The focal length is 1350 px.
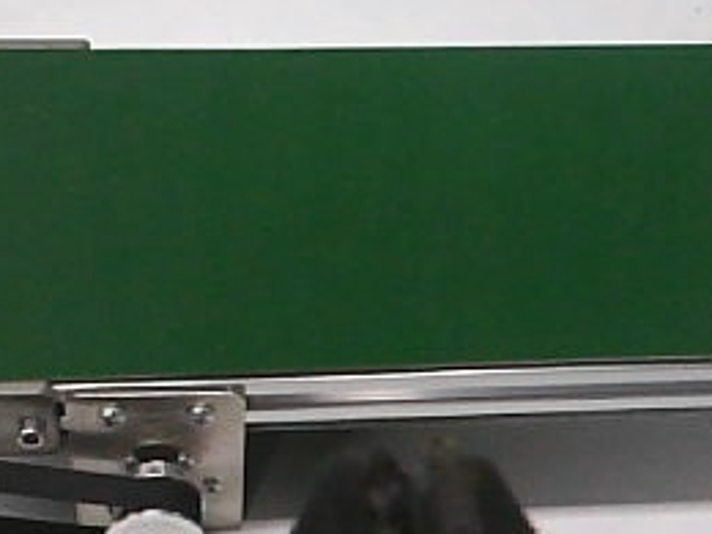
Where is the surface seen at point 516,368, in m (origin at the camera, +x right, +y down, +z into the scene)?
(0.046, 0.029, 0.388)

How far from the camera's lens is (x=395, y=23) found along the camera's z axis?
619 millimetres

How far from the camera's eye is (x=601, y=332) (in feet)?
1.30

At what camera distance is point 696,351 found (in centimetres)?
39.3

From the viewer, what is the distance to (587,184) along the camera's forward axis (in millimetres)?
442

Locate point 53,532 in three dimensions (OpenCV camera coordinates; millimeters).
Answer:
(-85, 75, 388)

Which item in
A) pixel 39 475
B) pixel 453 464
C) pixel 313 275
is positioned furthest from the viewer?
pixel 313 275

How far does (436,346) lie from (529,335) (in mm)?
28

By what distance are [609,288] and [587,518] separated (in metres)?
0.08

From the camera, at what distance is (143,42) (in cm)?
59.8

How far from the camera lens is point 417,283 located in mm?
408

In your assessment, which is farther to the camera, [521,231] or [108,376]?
[521,231]

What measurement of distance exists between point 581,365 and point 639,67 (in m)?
0.15

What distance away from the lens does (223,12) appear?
2.027 feet

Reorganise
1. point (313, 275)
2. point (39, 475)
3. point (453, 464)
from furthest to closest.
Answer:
1. point (313, 275)
2. point (39, 475)
3. point (453, 464)

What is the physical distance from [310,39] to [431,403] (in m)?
0.26

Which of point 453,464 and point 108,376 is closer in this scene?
point 453,464

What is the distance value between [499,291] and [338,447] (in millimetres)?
87

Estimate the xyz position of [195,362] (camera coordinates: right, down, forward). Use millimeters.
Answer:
(-45, 27, 383)

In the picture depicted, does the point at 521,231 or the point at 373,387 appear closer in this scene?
the point at 373,387

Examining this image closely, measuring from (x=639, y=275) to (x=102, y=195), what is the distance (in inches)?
6.70

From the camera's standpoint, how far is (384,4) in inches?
24.74

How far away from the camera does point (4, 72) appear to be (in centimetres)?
46.8
